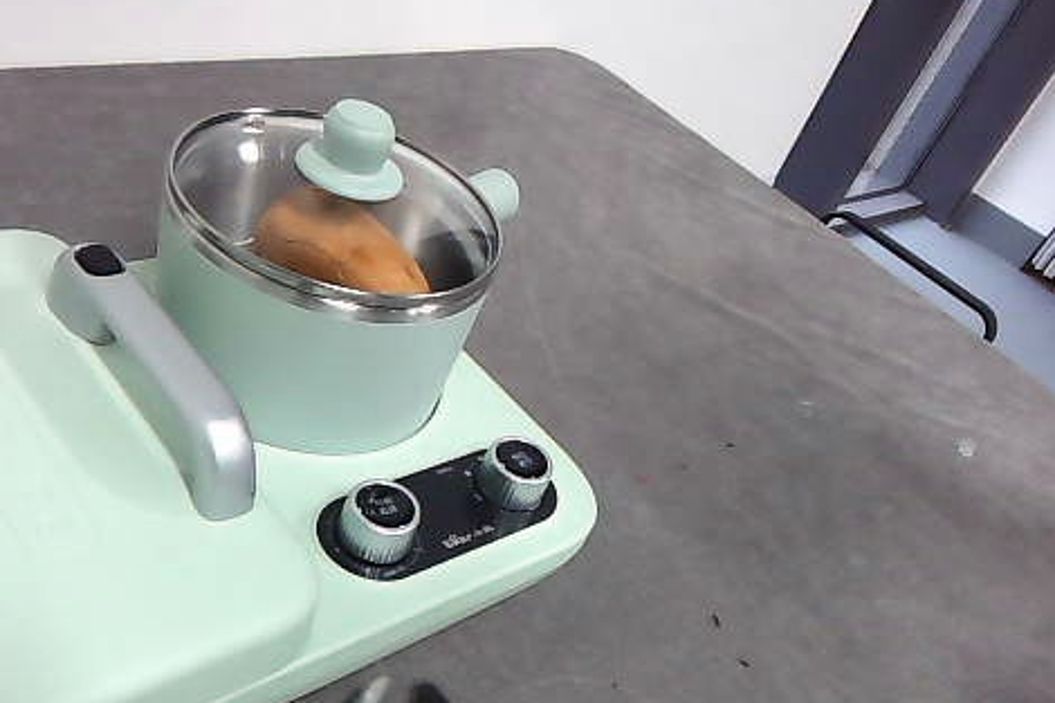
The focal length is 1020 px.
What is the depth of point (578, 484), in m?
0.513
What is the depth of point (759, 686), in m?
0.528
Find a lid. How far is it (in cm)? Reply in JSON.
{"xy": [245, 158], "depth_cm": 49.8}
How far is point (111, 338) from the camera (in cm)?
43.5
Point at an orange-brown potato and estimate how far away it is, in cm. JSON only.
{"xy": [315, 232], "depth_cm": 46.0}
